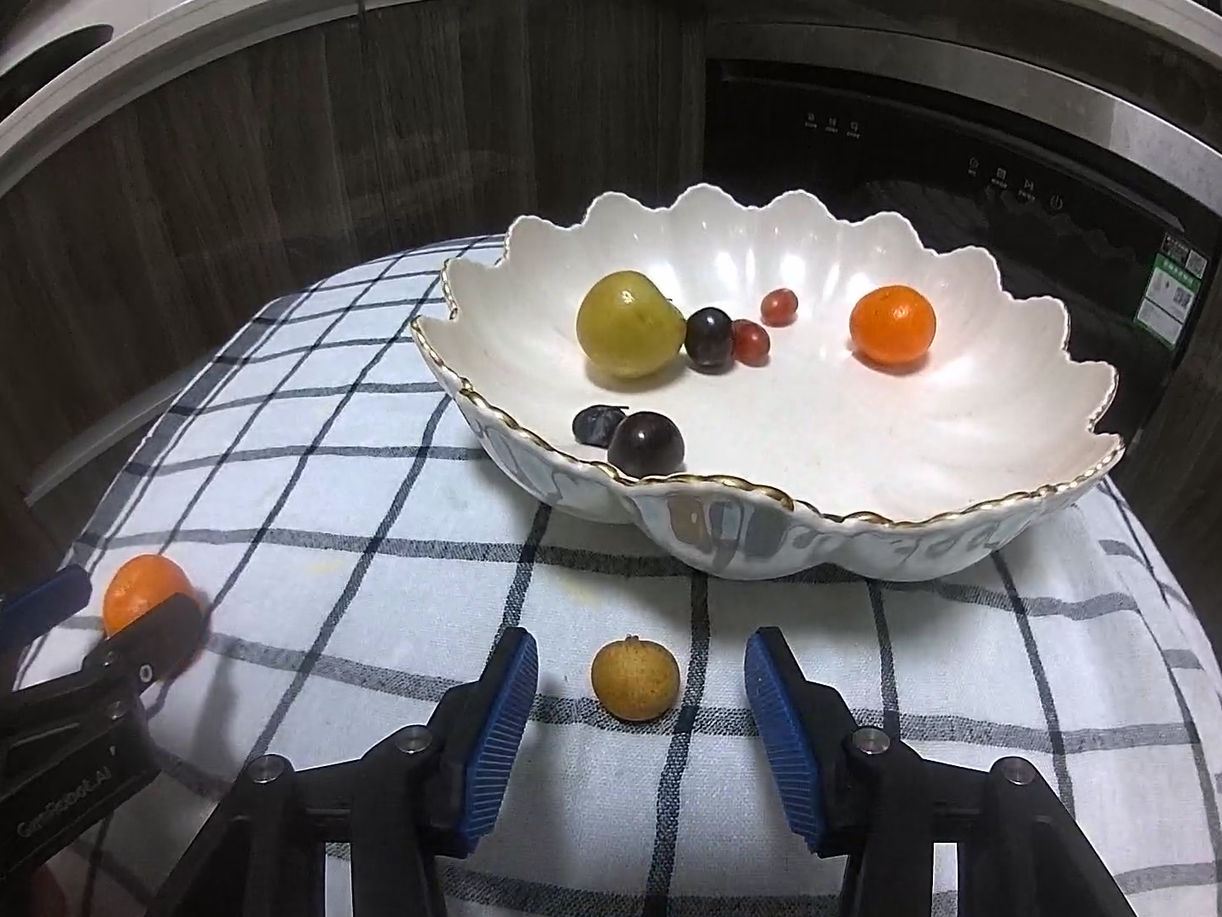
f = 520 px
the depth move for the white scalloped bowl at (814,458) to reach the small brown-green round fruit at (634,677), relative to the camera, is closer
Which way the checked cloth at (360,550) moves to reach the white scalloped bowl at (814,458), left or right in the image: right.
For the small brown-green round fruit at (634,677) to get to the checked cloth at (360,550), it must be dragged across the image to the left.
